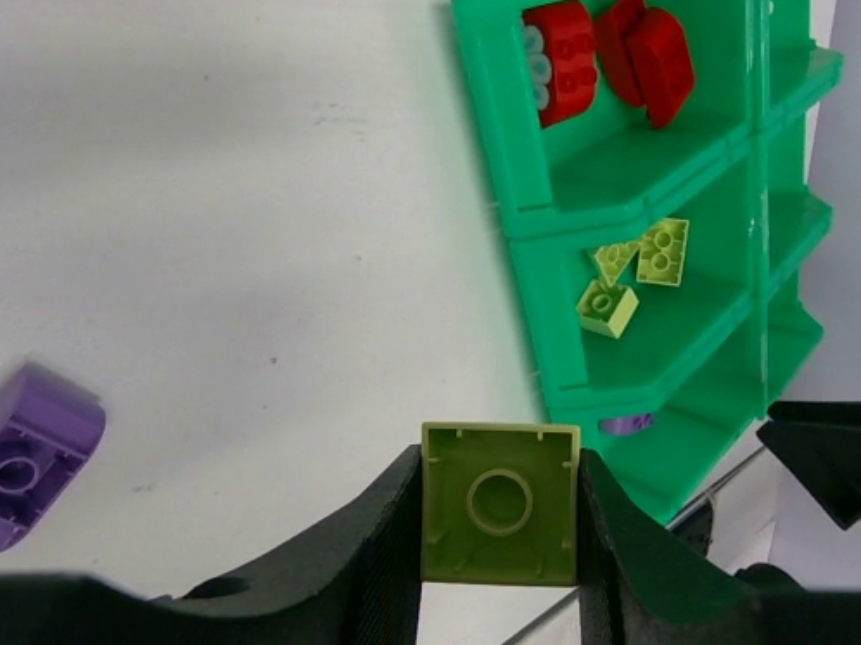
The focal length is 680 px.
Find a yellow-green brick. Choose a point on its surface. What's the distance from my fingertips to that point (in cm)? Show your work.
Where the fingertips would meet: pixel (503, 456), depth ≈ 14.9 cm
Yellow-green brick: pixel (500, 504), depth ≈ 13.5 cm
Ahead = object depth - fingertip depth = 13.5 - 14.9 = -1.4 cm
Right of the fingertips ≈ 0.0 cm
Down from the fingertips ≈ 0.8 cm
Total distance = sqrt(ahead^2 + right^2 + down^2) = sqrt((-1.4)^2 + 0.0^2 + 0.8^2) = 1.6 cm
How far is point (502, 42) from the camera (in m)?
0.309
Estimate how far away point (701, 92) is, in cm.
42.7
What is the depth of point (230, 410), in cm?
30.6
